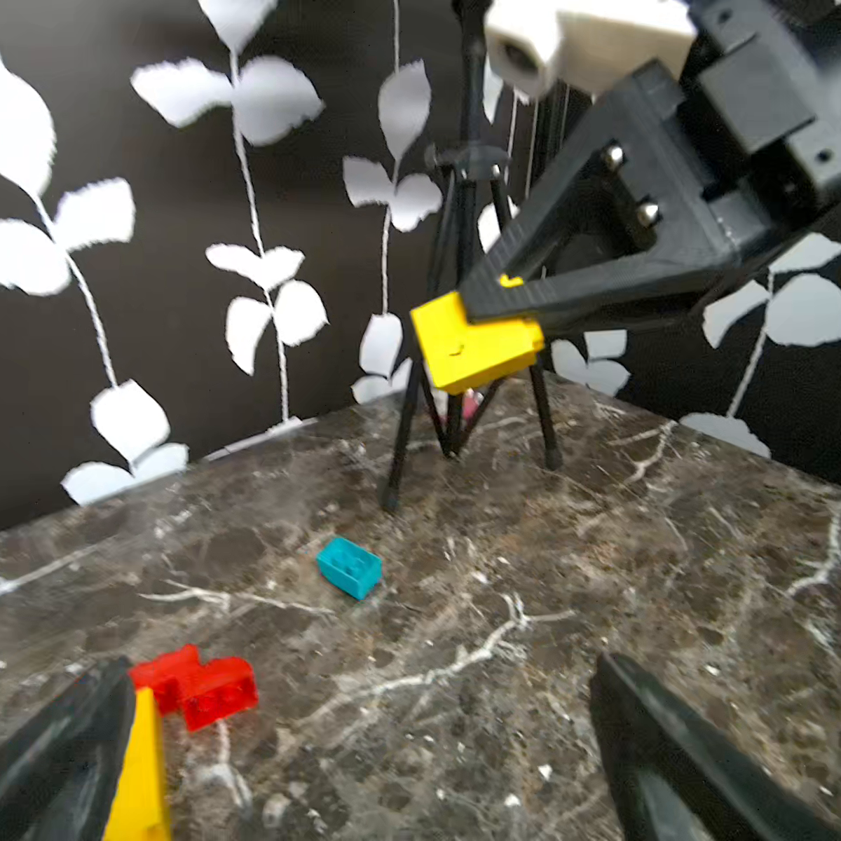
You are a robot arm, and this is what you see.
Input: Determine the left-right offset of the teal brick at (x=349, y=568) from the fingertips. Measure in metres. Answer in JSON. Positive means right.
Output: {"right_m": -0.004}
Input: Advance the TCP 0.4 meters along its approach direction: would it remain short of the teal brick at (x=349, y=568)? Answer in JSON.
Output: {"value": false}
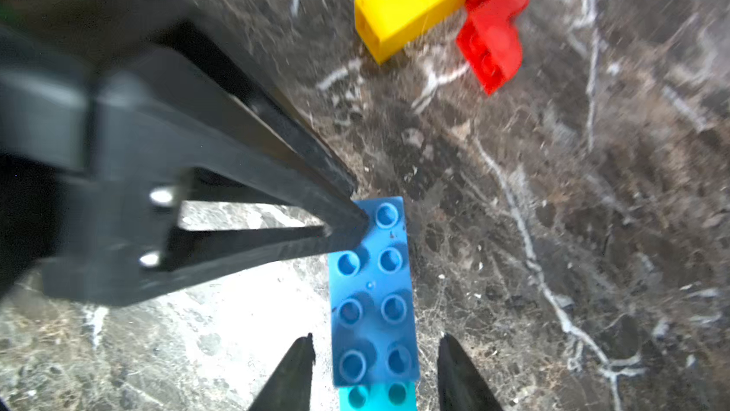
Input: Advance the TCP 0.04 meters along its approach direction: would it remain short of the blue brick at (x=371, y=290)? Answer in JSON.
Output: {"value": false}
